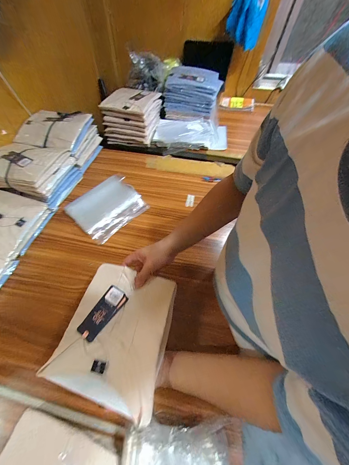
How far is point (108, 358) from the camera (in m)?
0.396
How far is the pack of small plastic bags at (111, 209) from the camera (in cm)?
71.3
